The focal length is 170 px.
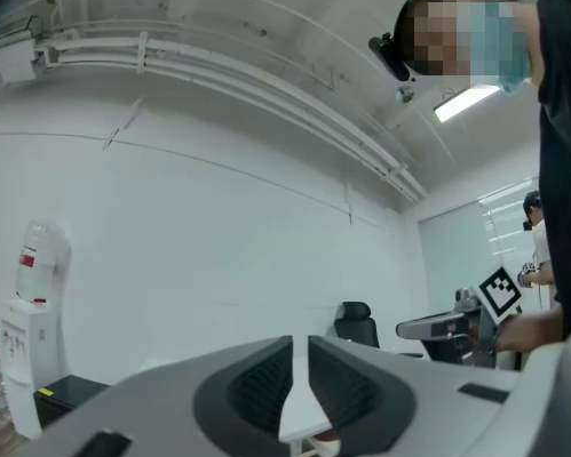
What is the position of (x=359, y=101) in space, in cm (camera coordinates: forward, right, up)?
(209.6, 100.9, 186.9)

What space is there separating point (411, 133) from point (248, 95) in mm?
2618

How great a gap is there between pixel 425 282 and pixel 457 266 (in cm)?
51.7

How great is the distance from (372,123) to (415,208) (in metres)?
1.54

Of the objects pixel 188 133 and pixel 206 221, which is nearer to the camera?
pixel 206 221

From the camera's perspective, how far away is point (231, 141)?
156.3cm

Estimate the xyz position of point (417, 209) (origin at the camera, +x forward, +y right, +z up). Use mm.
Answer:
(2429, 2177, 377)

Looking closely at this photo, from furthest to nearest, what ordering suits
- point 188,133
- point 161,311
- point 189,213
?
point 188,133 → point 189,213 → point 161,311

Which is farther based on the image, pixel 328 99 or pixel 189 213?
pixel 328 99

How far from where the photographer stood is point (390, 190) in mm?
2876

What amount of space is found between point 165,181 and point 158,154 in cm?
26.5

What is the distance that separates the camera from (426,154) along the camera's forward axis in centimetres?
246.4

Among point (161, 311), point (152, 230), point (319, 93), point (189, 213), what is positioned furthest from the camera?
point (319, 93)

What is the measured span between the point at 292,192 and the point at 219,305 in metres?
1.17

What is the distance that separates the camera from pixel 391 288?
1.92 m

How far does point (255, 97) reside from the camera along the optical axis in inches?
55.34

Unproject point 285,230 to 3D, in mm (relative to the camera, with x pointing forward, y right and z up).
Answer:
(1470, -1, -14)

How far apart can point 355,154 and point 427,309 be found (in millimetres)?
2319

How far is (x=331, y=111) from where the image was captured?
1.46 metres

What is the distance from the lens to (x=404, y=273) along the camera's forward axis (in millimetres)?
2186

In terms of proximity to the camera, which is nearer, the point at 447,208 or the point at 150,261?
the point at 150,261

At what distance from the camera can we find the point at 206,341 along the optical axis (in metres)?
0.90

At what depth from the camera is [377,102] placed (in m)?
2.08
